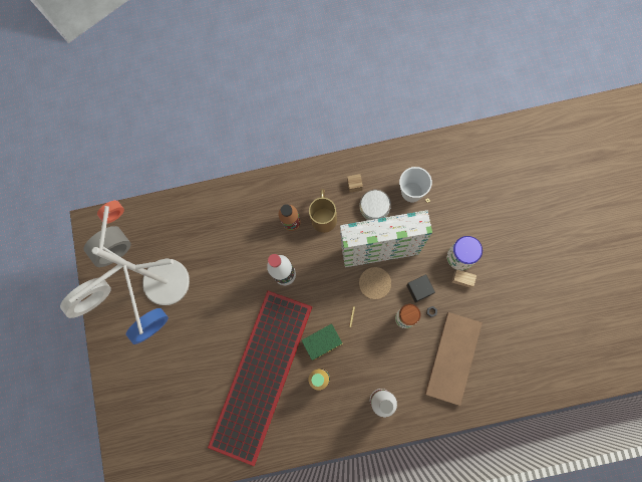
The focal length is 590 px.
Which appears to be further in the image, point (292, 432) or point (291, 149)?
point (291, 149)

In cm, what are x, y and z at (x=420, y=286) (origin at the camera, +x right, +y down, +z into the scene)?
(26.1, 11.9, 153.3)

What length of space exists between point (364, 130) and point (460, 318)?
1.034 metres

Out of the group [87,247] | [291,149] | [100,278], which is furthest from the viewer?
[291,149]

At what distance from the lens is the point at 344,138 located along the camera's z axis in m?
2.321

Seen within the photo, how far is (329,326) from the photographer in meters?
1.538

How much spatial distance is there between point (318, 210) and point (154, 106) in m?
1.106

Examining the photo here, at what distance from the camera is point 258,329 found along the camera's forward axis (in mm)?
1567

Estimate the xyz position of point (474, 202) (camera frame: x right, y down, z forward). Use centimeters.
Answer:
(42.7, -10.7, 162.6)

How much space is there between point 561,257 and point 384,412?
670mm

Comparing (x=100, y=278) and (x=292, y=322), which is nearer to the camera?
(x=100, y=278)

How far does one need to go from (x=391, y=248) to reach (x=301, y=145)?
1000mm

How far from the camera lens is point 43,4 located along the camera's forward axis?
2.505 metres

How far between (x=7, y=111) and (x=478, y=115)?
1.920 metres

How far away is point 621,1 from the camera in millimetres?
2383

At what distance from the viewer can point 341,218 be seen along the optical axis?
1.636 m

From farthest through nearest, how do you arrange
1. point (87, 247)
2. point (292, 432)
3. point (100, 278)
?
point (292, 432)
point (87, 247)
point (100, 278)

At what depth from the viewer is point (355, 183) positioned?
5.302ft

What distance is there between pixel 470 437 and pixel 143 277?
119.0cm

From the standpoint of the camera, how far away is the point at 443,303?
1.574 meters

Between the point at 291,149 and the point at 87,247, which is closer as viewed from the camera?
the point at 87,247

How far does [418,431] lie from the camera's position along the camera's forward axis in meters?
1.510

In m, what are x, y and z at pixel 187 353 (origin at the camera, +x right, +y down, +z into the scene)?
(-0.361, 0.304, 1.580)
